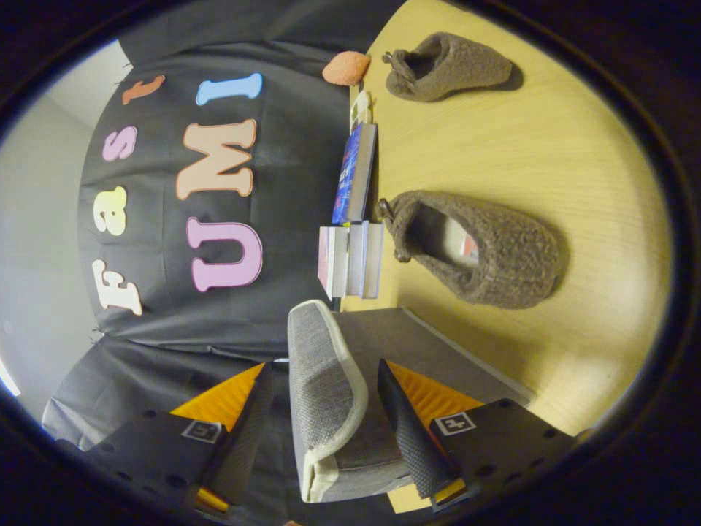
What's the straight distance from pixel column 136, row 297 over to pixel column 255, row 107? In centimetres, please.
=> The distance is about 110.9 cm.
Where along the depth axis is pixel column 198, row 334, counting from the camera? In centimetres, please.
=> About 86.3 cm.
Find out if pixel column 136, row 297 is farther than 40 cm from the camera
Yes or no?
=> Yes
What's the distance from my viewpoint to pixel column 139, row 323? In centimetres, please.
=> The camera is 79.0 cm from pixel column 139, row 323.
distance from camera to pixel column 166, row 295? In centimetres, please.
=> I'd say 81.6 cm.
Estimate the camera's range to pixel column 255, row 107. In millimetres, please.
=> I'd say 711 mm.
